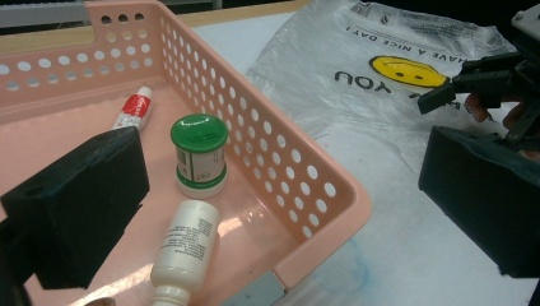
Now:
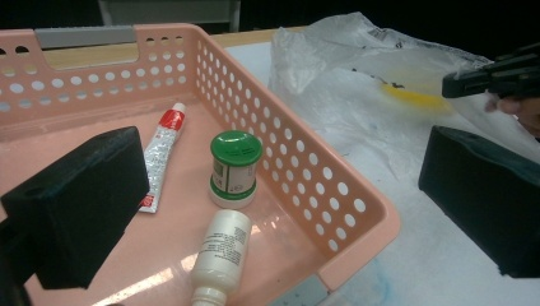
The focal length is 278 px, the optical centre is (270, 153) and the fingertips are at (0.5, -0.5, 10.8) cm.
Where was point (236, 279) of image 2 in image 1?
[200, 275]
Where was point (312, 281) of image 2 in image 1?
[267, 278]
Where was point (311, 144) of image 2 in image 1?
[278, 126]
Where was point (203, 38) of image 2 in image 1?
[165, 15]
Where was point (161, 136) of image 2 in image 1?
[124, 124]
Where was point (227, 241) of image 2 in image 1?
[189, 235]
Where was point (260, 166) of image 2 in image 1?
[230, 151]
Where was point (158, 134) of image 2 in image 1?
[120, 122]
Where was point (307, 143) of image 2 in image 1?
[274, 124]
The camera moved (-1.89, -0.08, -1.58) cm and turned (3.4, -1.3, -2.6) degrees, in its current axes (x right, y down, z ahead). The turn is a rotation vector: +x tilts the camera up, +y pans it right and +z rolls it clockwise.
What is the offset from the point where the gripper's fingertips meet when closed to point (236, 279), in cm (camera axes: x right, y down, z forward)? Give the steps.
Same point in image 1: (200, 275)
Lens distortion: small
Corrected for the turn = (200, 275) rotated by (-3.4, 1.3, 2.6) degrees = (199, 291)
Disparity in x = 199 − 236 = -37 px
Pixels from centre = 199 − 270 = -71 px
Depth = (focal length × move right − pixels from centre × move ahead) ÷ disparity = (278 × (-1.89) − (-71) × (-1.58)) ÷ (-37) = (-525.42 − 112.18) ÷ (-37) = -637.6 ÷ (-37) = 17.2 cm
Right of the camera = (x − centre x) × depth ÷ focal length = (236 − 270) × 17.2 ÷ 278 = -2.1 cm
Down from the camera = (y − centre y) × depth ÷ focal length = (279 − 153) × 17.2 ÷ 278 = 7.8 cm
Offset = (right, down, depth) − fingertips = (-2.1, 7.8, 17.2) − (0.5, -0.5, 10.8) = (-2.6, 8.3, 6.4) cm
Between the fingers? no
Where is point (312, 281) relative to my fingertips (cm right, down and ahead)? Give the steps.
Same point in image 1: (267, 278)
Lens distortion: small
Corrected for the turn = (267, 278) rotated by (-3.4, 1.3, 2.6) degrees = (267, 298)
Disparity in x = 267 − 312 = -45 px
Pixels from centre = 267 − 270 = -3 px
Depth = (focal length × move right − pixels from centre × move ahead) ÷ disparity = (278 × (-1.89) − (-3) × (-1.58)) ÷ (-45) = (-525.42 − 4.74) ÷ (-45) = -530.16 ÷ (-45) = 11.8 cm
Right of the camera = (x − centre x) × depth ÷ focal length = (312 − 270) × 11.8 ÷ 278 = 1.8 cm
Down from the camera = (y − centre y) × depth ÷ focal length = (281 − 153) × 11.8 ÷ 278 = 5.4 cm
Offset = (right, down, depth) − fingertips = (1.8, 5.4, 11.8) − (0.5, -0.5, 10.8) = (1.3, 5.9, 1.0) cm
Between the fingers? no
